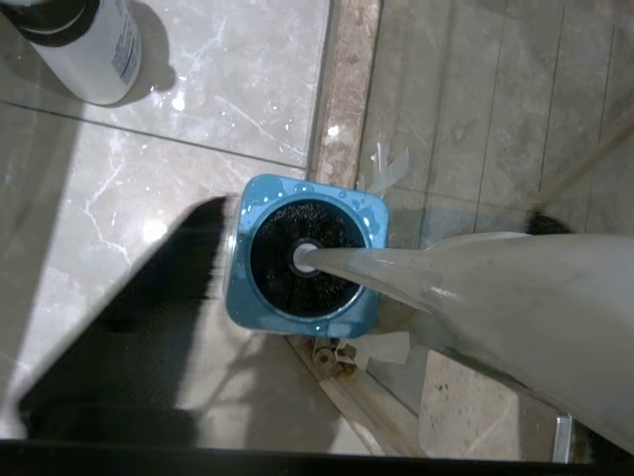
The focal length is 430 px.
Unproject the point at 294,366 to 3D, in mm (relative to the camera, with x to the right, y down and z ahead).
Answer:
(-23, 139, 464)

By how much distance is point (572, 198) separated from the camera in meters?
0.520

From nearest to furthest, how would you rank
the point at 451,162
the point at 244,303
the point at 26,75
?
1. the point at 244,303
2. the point at 26,75
3. the point at 451,162

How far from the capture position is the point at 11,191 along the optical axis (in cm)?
39.8

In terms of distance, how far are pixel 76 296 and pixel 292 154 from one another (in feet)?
0.826

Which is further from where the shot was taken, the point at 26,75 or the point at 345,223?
the point at 26,75

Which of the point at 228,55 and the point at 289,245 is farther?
the point at 228,55

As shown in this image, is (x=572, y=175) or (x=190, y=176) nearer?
(x=190, y=176)

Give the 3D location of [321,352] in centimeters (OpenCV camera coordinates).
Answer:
(0.5, 10.9, 41.0)

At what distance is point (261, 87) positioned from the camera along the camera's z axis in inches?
17.82

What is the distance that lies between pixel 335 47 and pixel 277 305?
276mm

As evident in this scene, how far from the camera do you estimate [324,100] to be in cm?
43.4

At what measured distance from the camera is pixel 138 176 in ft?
1.391

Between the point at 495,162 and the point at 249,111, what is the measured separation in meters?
0.289

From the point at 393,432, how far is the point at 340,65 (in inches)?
13.14

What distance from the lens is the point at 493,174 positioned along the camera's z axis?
496 millimetres

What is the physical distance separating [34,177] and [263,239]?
0.859ft

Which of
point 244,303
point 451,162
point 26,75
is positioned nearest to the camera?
point 244,303

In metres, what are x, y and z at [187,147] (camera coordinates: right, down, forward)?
(-0.129, -0.091, 0.435)

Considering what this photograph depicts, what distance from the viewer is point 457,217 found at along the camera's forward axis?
0.483m

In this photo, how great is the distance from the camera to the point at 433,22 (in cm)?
47.8

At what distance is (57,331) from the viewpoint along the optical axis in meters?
0.407

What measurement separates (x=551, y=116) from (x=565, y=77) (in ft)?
0.186
